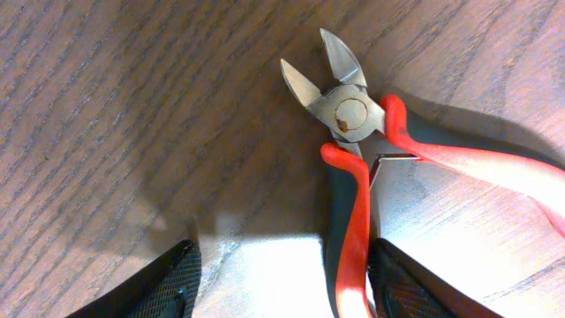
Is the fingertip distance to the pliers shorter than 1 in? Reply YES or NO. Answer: NO
